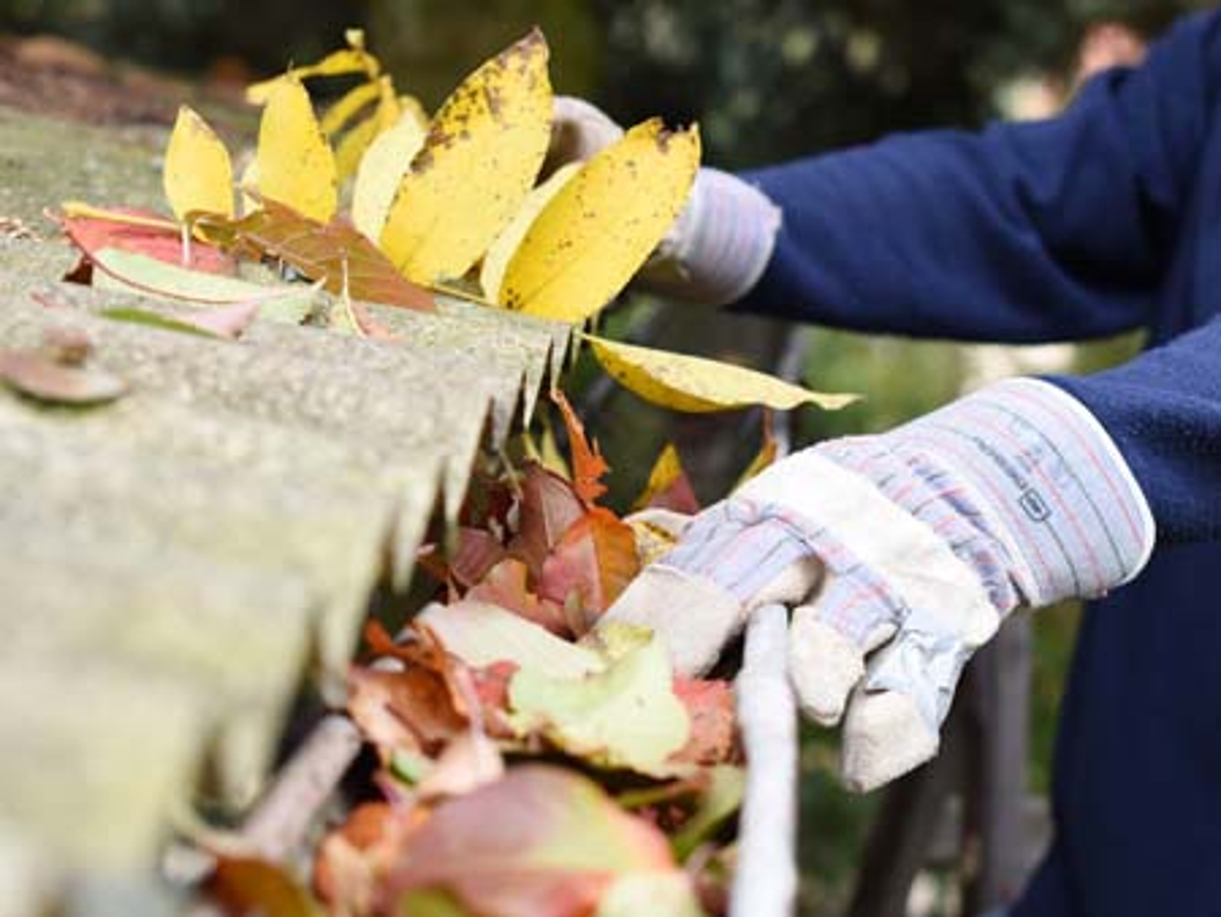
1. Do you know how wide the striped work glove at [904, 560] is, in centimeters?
roughly 14.9 centimeters
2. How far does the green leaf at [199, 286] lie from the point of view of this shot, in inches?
roughly 49.7 inches
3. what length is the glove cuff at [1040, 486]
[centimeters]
roughly 12.6 centimeters
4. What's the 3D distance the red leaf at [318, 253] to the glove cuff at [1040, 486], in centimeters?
roughly 37.9 centimeters
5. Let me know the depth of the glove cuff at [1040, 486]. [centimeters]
roughly 132.3 centimeters
